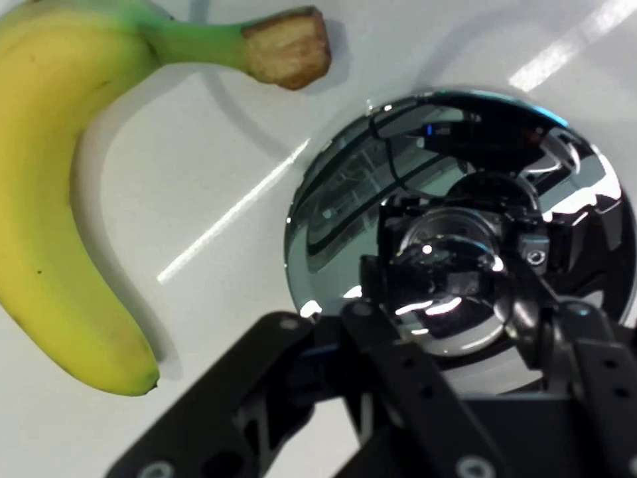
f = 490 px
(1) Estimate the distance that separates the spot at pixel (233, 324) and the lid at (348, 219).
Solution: 8.6 centimetres
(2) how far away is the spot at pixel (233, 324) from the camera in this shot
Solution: 23.4 centimetres
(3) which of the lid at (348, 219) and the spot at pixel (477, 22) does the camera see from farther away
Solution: the lid at (348, 219)
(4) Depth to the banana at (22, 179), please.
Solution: 18.6 centimetres
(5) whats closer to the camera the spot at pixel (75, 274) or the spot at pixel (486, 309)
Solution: the spot at pixel (486, 309)
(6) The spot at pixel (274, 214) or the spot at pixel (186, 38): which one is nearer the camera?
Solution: the spot at pixel (186, 38)
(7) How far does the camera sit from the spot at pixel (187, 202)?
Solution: 21.0 centimetres
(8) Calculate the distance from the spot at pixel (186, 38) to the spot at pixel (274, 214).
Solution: 7.4 centimetres
